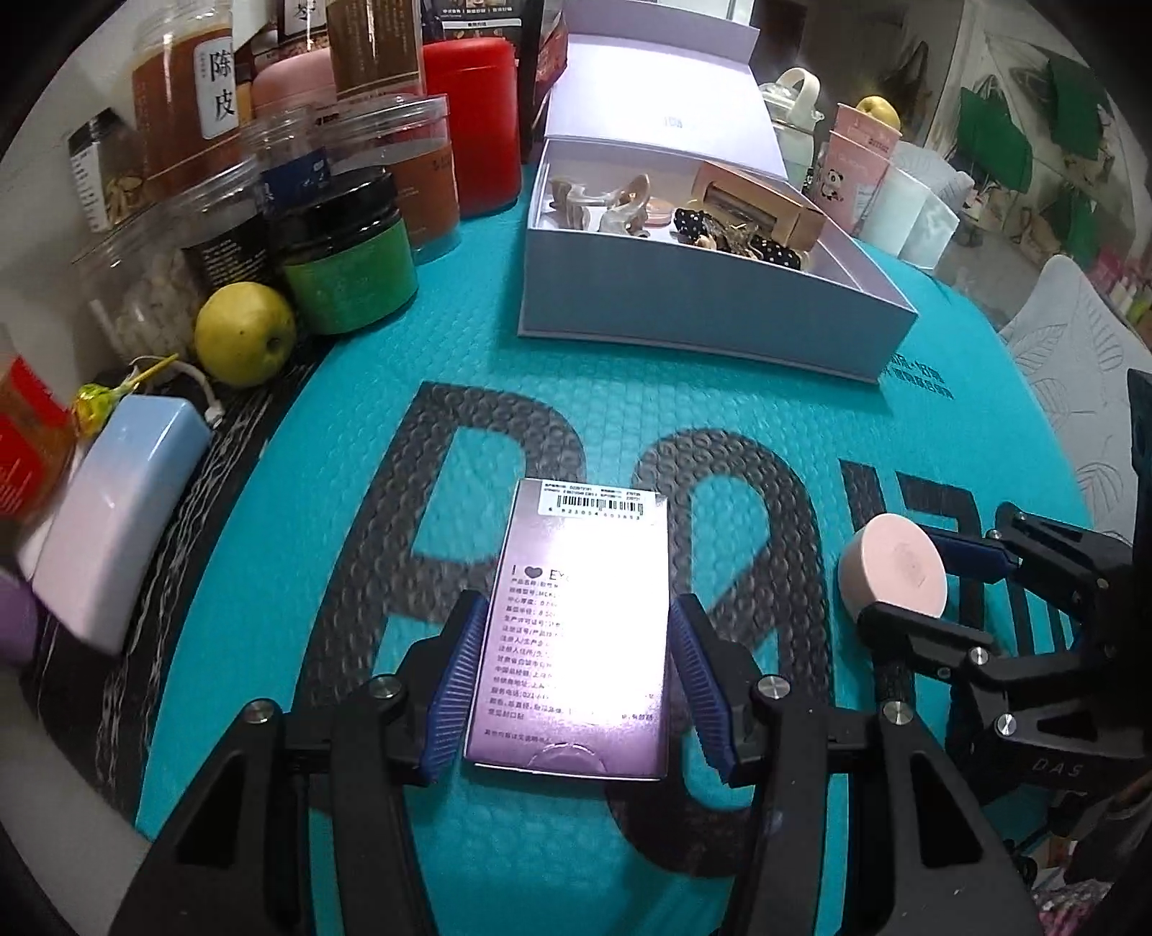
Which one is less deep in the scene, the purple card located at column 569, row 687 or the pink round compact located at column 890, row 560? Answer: the purple card
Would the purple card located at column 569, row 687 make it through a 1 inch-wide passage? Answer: no
